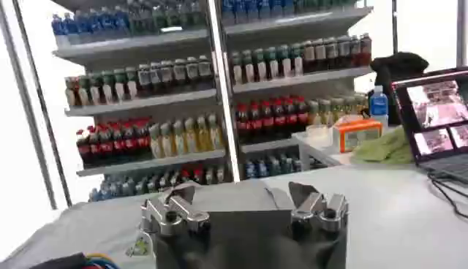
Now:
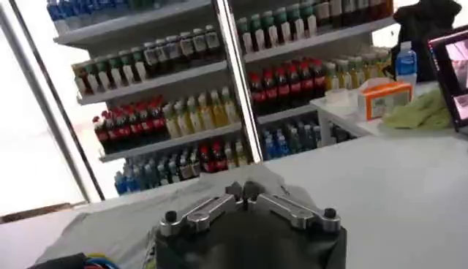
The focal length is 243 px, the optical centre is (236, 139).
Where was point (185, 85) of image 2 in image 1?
[174, 108]
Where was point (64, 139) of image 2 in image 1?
[44, 150]
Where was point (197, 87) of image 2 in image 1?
[185, 111]
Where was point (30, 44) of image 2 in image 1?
[27, 53]
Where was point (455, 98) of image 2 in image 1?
[416, 134]
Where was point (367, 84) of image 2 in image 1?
[342, 119]
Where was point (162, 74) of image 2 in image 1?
[153, 95]
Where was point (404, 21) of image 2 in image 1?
[379, 69]
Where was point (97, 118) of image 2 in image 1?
[82, 131]
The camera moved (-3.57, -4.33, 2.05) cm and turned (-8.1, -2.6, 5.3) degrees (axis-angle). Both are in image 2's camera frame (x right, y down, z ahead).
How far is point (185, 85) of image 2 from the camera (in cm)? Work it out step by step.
Match in image 1: (174, 108)
Lens distortion: small
Corrected for the turn = (174, 108) rotated by (8.1, 2.6, -5.3) degrees = (180, 78)
Disparity in y = 78 − 85 = -7 px, too small to triangulate
Depth ≈ 168.9 cm
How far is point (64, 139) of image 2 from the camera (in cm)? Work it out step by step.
Match in image 1: (44, 150)
Lens distortion: small
Corrected for the turn = (44, 150) rotated by (8.1, 2.6, -5.3) degrees = (62, 132)
Disparity in y = 132 − 139 = -7 px, too small to triangulate
Depth ≈ 206.1 cm
